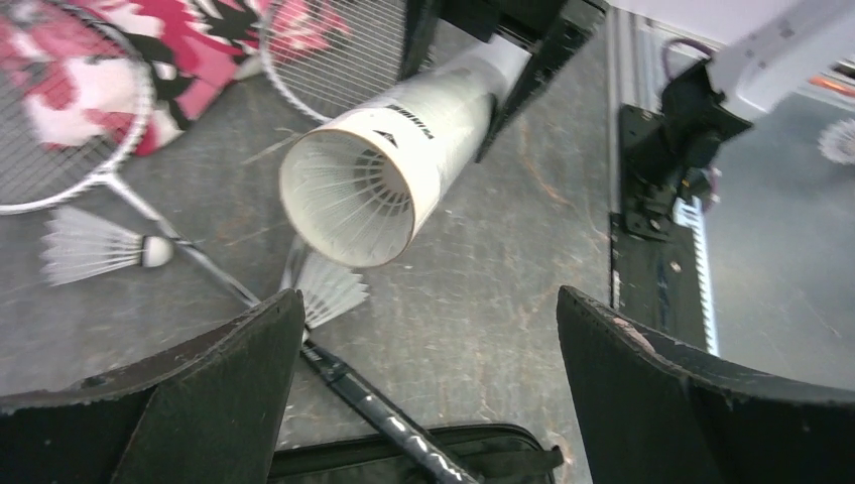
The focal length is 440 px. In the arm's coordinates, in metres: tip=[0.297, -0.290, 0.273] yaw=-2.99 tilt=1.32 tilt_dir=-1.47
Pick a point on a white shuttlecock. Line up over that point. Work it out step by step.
White shuttlecock: pixel (93, 247)
Spot straight below the gripper: (375, 386)
Offset right in the picture: about -0.228 m
Offset up in the picture: about 0.096 m
Picture right, in the arm's axes = (cos(yaw), sin(yaw)) = (cos(-2.99), sin(-2.99)) = (-0.989, -0.151)
Picture up, in the arm's axes = (-sin(yaw), cos(yaw)) = (0.151, -0.989)
Move = offset right * picture right + offset up * picture up = -0.228 * (-0.989, -0.151) + 0.096 * (0.151, -0.989) = (0.240, -0.061) m
New position = tip + move = (0.297, -0.290) + (0.240, -0.061) = (0.537, -0.351) m
Length of the move = sqrt(0.240^2 + (-0.061)^2) = 0.248 m
Lined up before moving (within 0.02 m)? 0.248 >= 0.02, so no
